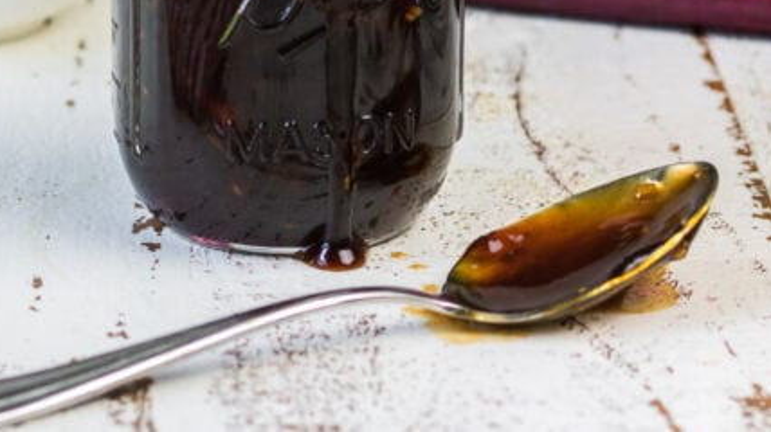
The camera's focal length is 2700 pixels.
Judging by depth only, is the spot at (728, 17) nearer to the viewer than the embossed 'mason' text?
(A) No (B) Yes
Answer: (A)
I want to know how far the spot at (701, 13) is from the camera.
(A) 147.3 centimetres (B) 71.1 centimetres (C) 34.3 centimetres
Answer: (B)
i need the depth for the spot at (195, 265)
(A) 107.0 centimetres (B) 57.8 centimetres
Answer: (B)
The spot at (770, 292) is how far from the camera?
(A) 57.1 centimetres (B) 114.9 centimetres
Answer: (A)
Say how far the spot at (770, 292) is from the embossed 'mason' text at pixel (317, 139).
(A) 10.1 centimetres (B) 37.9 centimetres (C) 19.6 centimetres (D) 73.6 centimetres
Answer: (A)
